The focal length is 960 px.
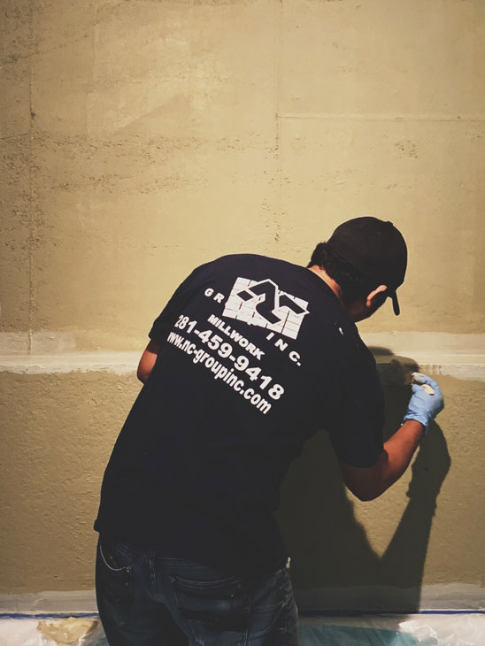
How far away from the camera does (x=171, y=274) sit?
2378 mm

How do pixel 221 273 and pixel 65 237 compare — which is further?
pixel 65 237

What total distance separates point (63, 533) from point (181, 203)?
849 millimetres

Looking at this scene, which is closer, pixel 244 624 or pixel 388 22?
pixel 244 624

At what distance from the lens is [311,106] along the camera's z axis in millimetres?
2307

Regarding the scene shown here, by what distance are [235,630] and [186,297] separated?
24.1 inches

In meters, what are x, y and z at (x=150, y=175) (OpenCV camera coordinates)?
(-0.23, -0.36, 2.34)

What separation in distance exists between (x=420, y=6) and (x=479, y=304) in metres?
0.75

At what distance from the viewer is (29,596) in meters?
2.44

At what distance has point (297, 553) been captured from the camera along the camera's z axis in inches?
94.2

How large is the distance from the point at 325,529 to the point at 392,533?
0.54 ft

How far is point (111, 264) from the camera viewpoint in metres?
2.38

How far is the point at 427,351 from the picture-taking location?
7.81ft

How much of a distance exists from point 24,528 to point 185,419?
2.77 feet

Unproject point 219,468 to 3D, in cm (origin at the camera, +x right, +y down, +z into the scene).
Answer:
(-4, 26, 176)

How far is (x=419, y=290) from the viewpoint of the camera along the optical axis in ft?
7.76

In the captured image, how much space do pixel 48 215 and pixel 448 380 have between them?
3.45ft

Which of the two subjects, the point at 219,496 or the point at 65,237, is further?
the point at 65,237

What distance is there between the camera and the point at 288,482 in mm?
2364

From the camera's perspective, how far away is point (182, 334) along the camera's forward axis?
1.79 m

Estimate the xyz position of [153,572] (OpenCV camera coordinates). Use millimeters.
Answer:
(-158, 446, 1797)
